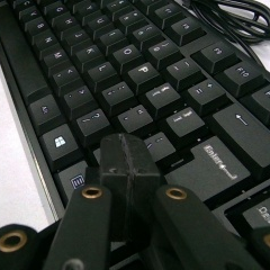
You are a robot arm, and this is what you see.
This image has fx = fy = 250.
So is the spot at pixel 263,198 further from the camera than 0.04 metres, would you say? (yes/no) Yes
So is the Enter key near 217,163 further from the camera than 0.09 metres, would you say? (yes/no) Yes
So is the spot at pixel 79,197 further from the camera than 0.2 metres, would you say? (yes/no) No
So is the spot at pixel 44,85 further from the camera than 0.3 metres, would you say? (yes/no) No
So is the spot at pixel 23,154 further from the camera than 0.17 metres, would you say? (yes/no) No
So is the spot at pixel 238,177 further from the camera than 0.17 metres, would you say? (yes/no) No
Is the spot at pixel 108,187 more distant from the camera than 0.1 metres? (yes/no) No
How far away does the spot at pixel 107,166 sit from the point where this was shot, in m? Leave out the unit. 0.074
